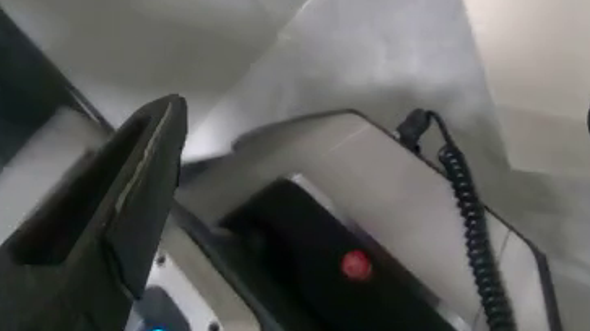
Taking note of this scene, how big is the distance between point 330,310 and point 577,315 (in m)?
0.31

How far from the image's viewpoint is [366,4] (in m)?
0.91

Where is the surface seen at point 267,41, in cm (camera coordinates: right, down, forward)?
(-4.8, -22.8, 96.5)

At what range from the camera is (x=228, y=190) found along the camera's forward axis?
0.68 metres

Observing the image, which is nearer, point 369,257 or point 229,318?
point 229,318

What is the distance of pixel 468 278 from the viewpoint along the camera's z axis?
1.910ft

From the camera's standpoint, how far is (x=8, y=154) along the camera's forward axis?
461 mm

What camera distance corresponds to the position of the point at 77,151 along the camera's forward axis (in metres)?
0.43

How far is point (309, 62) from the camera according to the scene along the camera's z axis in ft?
3.13

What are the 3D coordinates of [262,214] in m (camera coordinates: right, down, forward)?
(-0.037, 0.060, 0.662)

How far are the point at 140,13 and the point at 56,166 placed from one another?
0.43 meters

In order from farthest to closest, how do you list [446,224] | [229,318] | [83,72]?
[83,72]
[446,224]
[229,318]

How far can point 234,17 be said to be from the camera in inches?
34.40

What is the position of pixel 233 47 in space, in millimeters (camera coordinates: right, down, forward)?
(-106, -207, 933)

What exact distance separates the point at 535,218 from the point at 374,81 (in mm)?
339

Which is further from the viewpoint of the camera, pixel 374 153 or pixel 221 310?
pixel 374 153

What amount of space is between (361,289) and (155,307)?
25.7cm

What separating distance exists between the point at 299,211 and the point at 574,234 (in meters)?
0.36

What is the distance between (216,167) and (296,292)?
0.614 ft

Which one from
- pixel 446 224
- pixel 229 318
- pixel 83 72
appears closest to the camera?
pixel 229 318

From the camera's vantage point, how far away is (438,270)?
1.946 ft

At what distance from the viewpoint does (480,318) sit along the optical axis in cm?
57.0
